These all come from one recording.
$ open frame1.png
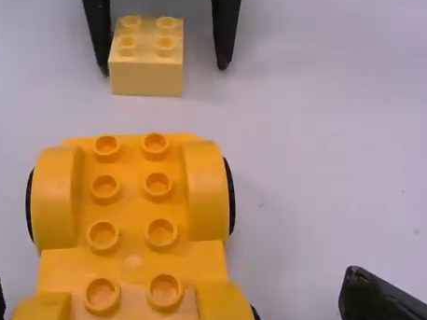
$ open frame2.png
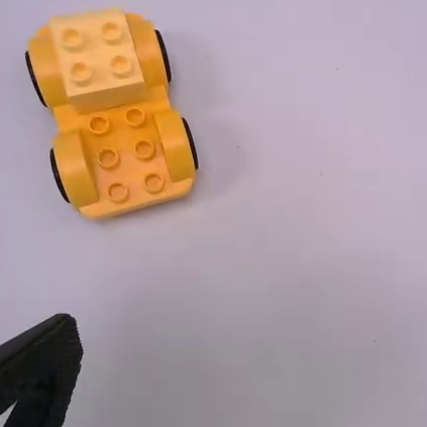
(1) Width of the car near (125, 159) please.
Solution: Approximately 5.1 cm.
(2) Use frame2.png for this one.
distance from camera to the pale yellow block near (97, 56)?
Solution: Approximately 16.5 cm.
